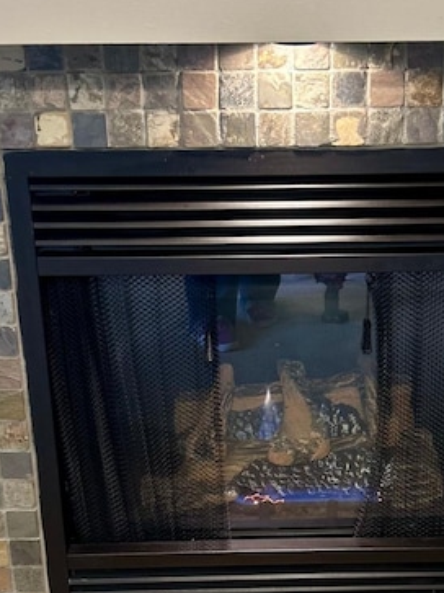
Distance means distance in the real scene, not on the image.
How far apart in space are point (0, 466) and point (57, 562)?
194 mm

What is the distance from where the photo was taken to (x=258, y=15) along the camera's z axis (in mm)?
1068

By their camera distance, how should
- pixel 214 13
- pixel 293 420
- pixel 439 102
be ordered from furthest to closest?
1. pixel 293 420
2. pixel 439 102
3. pixel 214 13

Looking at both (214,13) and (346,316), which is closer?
(214,13)

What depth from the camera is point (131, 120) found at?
4.69 ft

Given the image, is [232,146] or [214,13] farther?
[232,146]

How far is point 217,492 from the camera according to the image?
166 cm

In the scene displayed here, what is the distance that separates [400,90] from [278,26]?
1.27 ft

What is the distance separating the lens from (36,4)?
1.08 meters

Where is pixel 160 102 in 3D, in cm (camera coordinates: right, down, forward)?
(-8, -27, 142)

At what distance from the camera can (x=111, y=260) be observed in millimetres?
1489

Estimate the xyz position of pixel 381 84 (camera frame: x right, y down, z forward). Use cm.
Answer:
(23, -30, 140)

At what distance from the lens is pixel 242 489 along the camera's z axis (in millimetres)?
1675

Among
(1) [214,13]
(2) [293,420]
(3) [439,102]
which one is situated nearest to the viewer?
(1) [214,13]

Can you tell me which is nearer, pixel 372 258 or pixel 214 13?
pixel 214 13

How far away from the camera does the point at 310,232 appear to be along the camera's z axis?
4.83 feet

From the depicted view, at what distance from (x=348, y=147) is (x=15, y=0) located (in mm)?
538

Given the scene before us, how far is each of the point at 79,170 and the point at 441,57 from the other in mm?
541

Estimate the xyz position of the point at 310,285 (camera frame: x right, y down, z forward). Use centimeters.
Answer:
(14, -2, 155)

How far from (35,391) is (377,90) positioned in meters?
0.69

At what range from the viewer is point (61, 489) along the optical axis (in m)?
1.59

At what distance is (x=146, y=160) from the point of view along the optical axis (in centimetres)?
145

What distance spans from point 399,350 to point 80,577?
66cm
